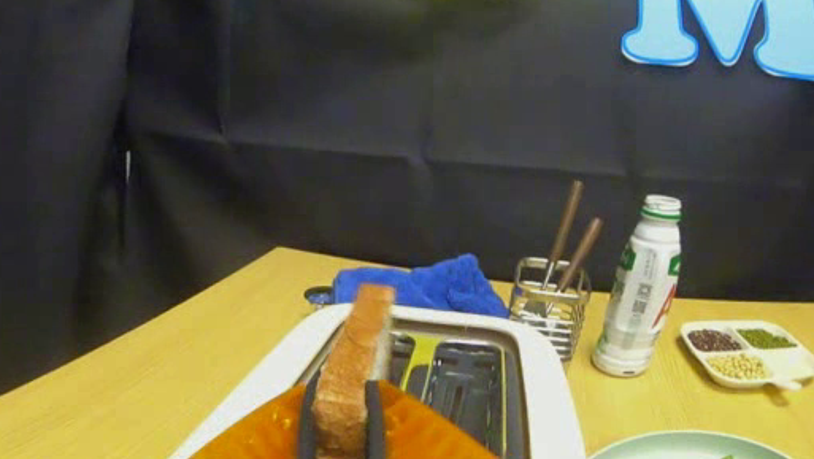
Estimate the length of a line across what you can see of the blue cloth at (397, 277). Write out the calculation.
True size ≈ 15.8 cm
Edge pixels: (340, 273), (491, 286)
Size in the image = √((491 − 340)² + (286 − 273)²) = 152 px
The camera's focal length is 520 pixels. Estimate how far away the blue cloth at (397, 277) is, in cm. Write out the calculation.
Distance = focal length × true size / size in the image = 520 × 15.8 / 152 = 54.1 cm
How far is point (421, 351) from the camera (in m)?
0.22
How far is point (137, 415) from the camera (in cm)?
35.4
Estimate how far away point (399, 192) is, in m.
0.74
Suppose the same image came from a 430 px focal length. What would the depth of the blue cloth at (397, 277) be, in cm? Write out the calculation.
Distance = focal length × true size / size in the image = 430 × 15.8 / 152 = 44.7 cm
